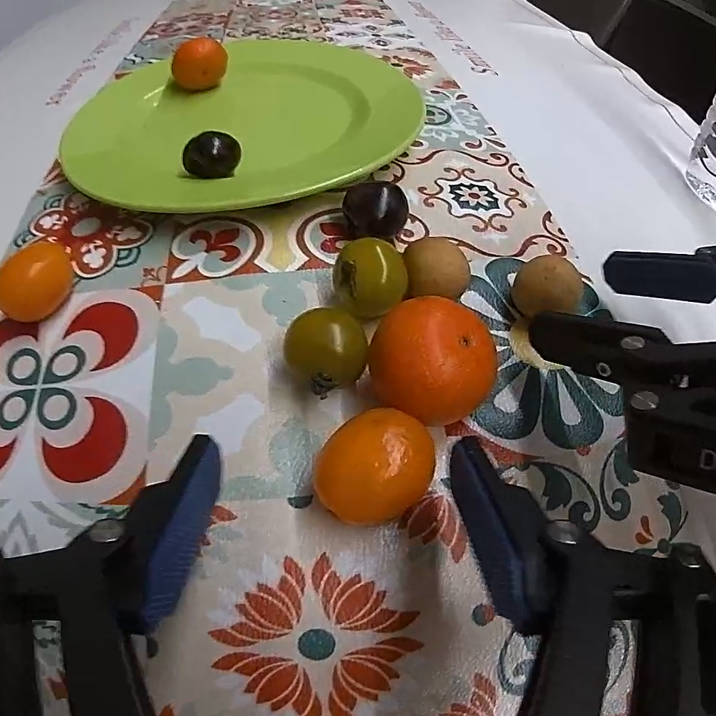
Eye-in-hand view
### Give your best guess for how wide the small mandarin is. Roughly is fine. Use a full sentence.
Side to side, the width of the small mandarin is about 0.03 m.

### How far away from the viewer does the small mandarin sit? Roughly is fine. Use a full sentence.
The camera is separated from the small mandarin by 0.12 m.

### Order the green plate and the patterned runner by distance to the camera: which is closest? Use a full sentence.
The green plate and the patterned runner differ in depth, and the closer of them is the patterned runner.

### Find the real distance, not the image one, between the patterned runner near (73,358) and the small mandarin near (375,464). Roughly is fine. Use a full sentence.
The vector from the patterned runner to the small mandarin has a length of 0.13 m.

